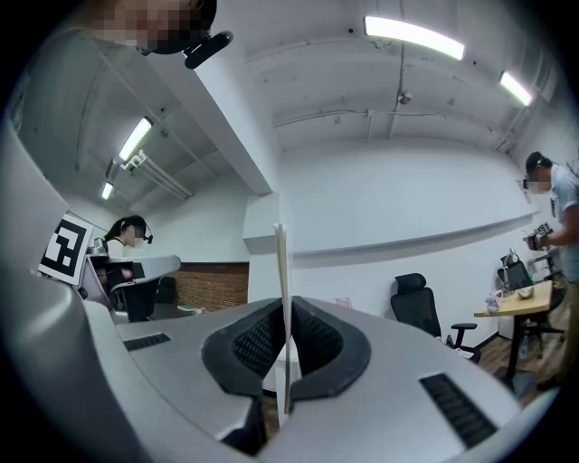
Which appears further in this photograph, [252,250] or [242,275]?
[242,275]

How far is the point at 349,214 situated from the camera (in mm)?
1381

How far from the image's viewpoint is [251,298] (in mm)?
1294

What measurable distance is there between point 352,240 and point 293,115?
1.930 m

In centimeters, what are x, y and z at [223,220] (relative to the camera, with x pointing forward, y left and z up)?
(192.7, 102.4, 15.9)

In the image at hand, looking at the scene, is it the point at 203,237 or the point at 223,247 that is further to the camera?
the point at 203,237

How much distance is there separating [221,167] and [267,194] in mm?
1565

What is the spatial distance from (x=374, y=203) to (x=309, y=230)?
777 mm

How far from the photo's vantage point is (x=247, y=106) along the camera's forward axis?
104.9 centimetres

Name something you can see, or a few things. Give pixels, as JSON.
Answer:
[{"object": "notebook", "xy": [285, 288]}]

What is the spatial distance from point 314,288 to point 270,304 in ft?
4.527

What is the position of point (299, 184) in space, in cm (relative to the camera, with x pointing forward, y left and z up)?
(172.8, -11.4, 61.2)

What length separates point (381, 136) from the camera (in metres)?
1.686

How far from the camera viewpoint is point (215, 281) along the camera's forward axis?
5.670ft

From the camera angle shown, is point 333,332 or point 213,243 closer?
point 333,332

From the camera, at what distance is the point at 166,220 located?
2571mm

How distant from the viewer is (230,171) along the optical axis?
2.395 m

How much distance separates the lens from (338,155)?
175.1 cm
